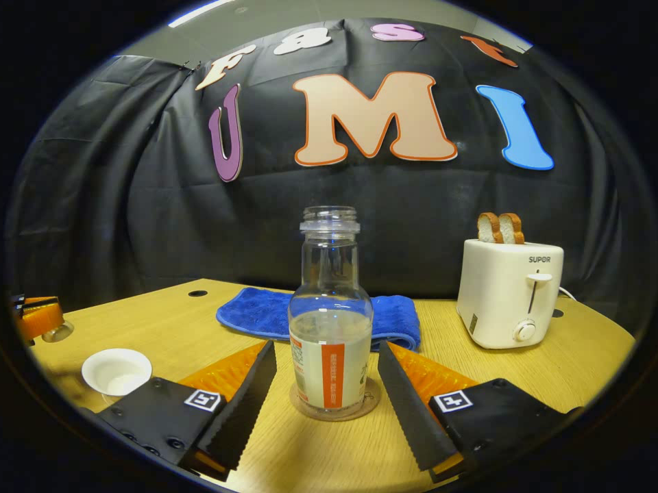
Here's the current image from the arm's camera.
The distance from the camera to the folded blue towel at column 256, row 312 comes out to 360 millimeters.
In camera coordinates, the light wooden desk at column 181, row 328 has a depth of 314 millimeters.
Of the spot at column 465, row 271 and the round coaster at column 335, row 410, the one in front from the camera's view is the round coaster at column 335, row 410.
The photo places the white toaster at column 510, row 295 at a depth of 194 millimeters.
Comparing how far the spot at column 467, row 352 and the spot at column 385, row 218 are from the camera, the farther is the spot at column 385, row 218.
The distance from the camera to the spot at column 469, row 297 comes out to 299 millimeters.
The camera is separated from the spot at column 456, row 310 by 377 millimeters.
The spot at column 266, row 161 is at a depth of 519 millimeters.
